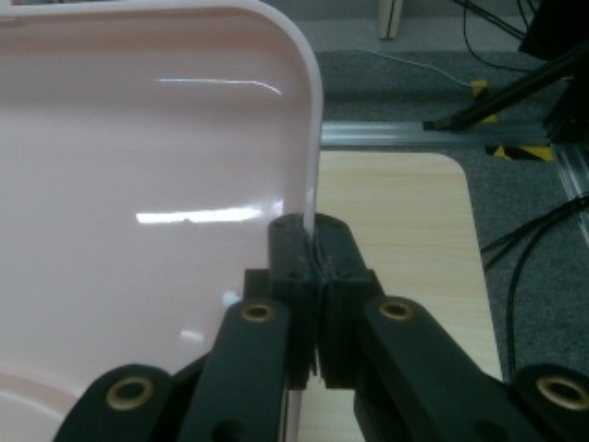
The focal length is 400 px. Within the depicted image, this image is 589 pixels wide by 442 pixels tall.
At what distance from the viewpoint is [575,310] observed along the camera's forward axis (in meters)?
0.901

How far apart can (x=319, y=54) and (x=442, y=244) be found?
4.130 ft

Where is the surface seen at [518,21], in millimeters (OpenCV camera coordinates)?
(773, -693, 1430)

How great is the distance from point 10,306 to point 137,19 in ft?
0.456

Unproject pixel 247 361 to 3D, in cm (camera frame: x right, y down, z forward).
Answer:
(-0.7, 2.1, 5.8)

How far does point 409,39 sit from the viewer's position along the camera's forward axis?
1.431 m

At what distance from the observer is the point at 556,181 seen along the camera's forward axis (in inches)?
42.56

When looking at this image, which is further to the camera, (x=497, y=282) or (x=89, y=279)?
(x=497, y=282)

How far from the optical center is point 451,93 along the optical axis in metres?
1.276

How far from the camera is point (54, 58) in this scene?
0.513 ft

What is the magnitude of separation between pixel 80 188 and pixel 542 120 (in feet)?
4.346

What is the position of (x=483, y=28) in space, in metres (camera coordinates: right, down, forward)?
(0.658, -0.674, 1.437)

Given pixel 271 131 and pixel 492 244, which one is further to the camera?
pixel 492 244

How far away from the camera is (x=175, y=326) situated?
0.165 m

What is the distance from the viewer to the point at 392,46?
4.634 ft

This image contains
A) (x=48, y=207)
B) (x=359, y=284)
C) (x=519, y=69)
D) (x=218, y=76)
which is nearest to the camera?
(x=359, y=284)

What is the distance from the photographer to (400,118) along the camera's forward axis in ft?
4.026

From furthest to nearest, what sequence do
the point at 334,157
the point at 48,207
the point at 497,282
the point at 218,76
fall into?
the point at 497,282 → the point at 334,157 → the point at 48,207 → the point at 218,76

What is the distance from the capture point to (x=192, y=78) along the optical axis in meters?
0.155

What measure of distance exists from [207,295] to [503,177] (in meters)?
1.110

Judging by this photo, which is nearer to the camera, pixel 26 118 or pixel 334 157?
pixel 26 118

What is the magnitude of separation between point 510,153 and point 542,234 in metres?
0.257

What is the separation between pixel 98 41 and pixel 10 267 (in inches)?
4.35
